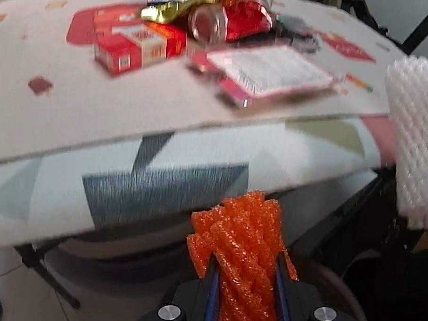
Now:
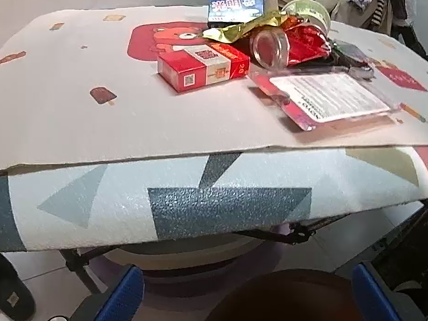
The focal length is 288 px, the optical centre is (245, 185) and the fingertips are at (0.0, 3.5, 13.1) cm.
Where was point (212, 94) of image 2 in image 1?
[148, 75]
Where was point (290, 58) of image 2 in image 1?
[229, 33]
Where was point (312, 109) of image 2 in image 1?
[250, 83]
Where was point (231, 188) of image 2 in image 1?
[165, 170]
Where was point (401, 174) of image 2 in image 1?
[345, 145]
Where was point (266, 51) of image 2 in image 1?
[204, 28]
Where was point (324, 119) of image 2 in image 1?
[262, 93]
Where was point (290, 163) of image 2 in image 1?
[226, 140]
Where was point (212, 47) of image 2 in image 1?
[149, 26]
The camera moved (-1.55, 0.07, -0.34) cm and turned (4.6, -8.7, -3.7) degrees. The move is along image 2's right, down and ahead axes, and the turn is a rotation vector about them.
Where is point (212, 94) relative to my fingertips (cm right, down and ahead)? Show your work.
Match in image 1: (148, 75)
Lens distortion: too large to triangulate
Depth: about 27.9 cm
Right of the camera: about -3.3 cm
Down from the camera: about -9.2 cm
Offset = (right, down, depth) - fingertips = (-3.3, -9.2, 27.9) - (0.0, 3.5, 13.1) = (-3.3, -12.7, 14.8) cm
Would closing now pinch that exact spot? no
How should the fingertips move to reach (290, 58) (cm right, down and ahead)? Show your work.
Match in image 1: (229, 33)
Lens distortion: too large to triangulate
Depth: about 31.1 cm
Right of the camera: about 5.4 cm
Down from the camera: about -14.9 cm
Offset = (right, down, depth) - fingertips = (5.4, -14.9, 31.1) - (0.0, 3.5, 13.1) = (5.4, -18.4, 18.0) cm
Would closing now pinch that exact spot? no
